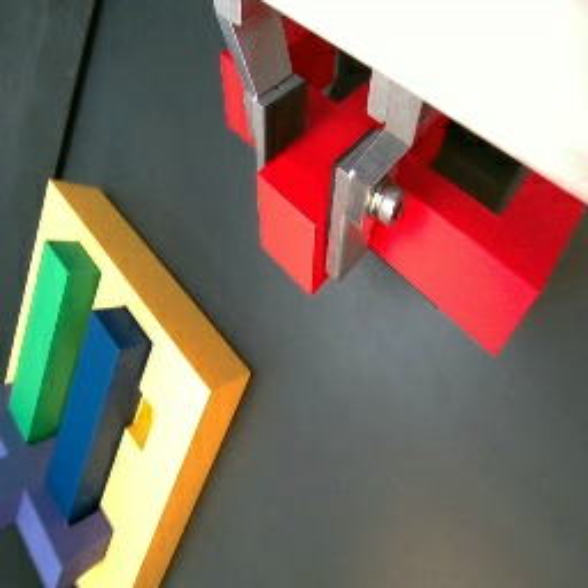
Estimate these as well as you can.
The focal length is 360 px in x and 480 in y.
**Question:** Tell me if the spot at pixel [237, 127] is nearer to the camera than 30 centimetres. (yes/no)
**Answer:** yes

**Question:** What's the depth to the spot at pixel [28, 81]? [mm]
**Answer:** 367 millimetres

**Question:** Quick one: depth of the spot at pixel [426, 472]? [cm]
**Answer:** 23.4 centimetres

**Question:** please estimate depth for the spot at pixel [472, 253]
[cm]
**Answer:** 13.1 centimetres

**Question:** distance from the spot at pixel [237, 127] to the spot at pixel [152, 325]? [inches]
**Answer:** 5.3 inches

